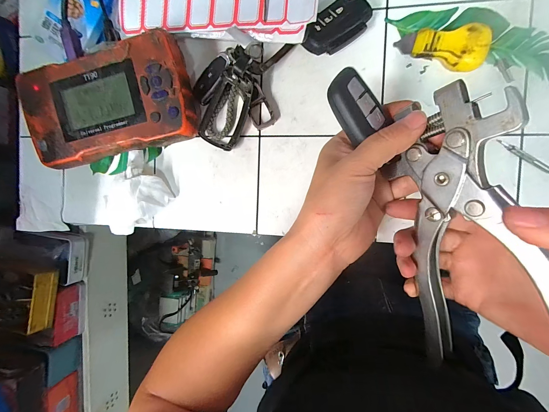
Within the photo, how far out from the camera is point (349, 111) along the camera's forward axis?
16.2 cm

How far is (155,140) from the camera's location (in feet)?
0.783

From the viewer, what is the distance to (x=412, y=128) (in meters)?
0.151

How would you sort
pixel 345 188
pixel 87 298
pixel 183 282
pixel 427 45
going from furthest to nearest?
pixel 183 282 → pixel 87 298 → pixel 427 45 → pixel 345 188

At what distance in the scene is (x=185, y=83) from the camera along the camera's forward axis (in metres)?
0.236

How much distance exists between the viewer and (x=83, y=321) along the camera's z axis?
0.458 meters

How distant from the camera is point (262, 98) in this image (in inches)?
9.69

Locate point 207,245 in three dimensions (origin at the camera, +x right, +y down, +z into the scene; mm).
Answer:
(-272, 160, 980)

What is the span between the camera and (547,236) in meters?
0.111

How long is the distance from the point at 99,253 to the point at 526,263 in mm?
593

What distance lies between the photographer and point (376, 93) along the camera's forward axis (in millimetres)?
235

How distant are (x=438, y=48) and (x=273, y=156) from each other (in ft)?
0.574

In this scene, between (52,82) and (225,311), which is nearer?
(225,311)

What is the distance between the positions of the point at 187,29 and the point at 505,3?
11.51 inches

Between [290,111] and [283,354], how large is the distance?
30.4cm

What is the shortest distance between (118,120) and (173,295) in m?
0.768

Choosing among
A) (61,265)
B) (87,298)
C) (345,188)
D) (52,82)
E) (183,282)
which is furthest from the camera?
(183,282)

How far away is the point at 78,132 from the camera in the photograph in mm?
245

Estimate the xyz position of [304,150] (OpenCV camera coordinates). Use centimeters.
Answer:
(3.1, -5.6, 24.6)

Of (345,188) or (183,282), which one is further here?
(183,282)

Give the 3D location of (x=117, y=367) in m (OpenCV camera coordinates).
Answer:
(-0.344, 0.354, 0.529)

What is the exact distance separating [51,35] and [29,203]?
0.639 feet

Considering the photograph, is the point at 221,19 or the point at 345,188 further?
the point at 221,19
